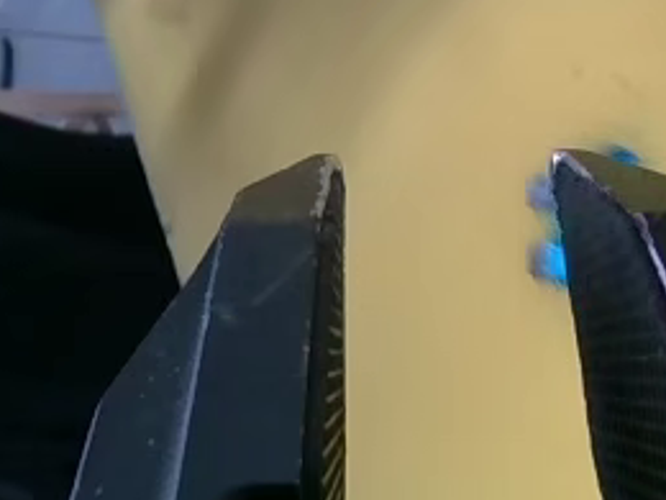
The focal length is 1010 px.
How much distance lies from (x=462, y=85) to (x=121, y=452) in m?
0.118

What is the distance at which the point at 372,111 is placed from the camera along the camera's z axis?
0.193 meters

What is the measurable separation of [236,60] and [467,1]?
85mm

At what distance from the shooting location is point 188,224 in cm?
25.4

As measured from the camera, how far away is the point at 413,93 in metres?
0.182

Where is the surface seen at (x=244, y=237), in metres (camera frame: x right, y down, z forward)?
(-0.007, -0.001, 0.078)

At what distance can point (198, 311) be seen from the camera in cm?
7.3

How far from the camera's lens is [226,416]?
6.5 centimetres

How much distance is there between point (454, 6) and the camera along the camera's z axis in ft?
0.571

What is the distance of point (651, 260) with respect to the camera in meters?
0.073

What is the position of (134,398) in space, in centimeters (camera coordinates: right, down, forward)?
(-1.3, 1.0, 6.9)

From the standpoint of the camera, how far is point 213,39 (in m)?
0.254

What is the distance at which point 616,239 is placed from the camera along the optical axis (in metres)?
0.080

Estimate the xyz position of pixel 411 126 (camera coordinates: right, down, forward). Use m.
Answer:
(0.014, -0.023, 0.182)
